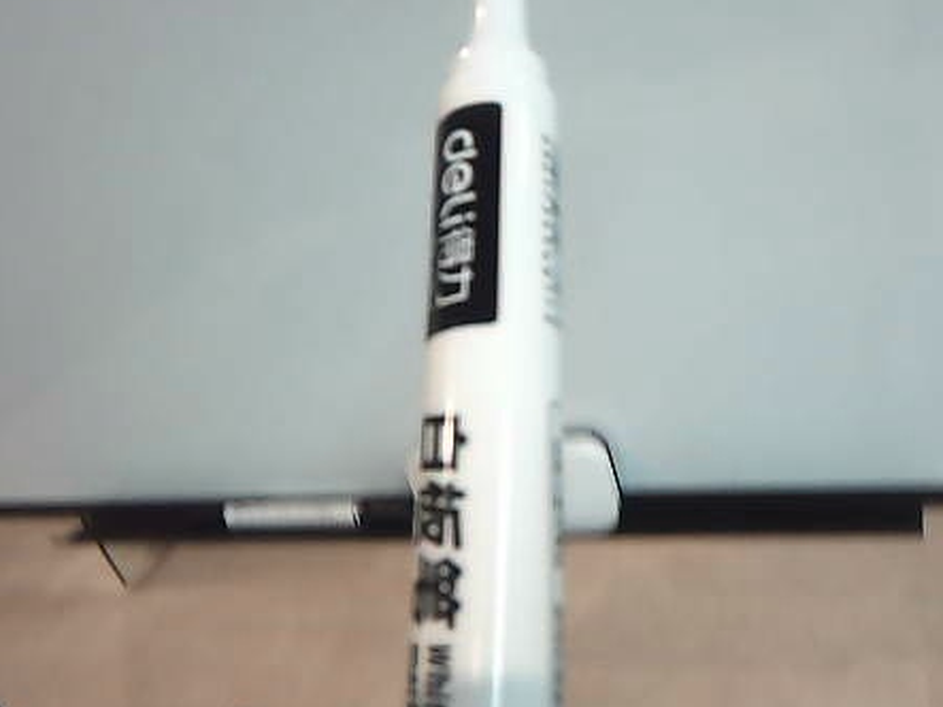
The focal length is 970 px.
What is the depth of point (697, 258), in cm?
48.7
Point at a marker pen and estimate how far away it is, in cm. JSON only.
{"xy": [484, 418], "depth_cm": 9.6}
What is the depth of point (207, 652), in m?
1.627
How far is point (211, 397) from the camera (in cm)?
63.2
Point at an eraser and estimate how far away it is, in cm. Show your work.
Pixel: (590, 475)
Edge pixels: (590, 431), (590, 533)
Span in pixels = 533 - 431 = 102 px
Actual span: about 6.2 cm
Distance from the camera = focal length * actual span / span in pixels = 970 * 6.2 / 102 = 59.0 cm
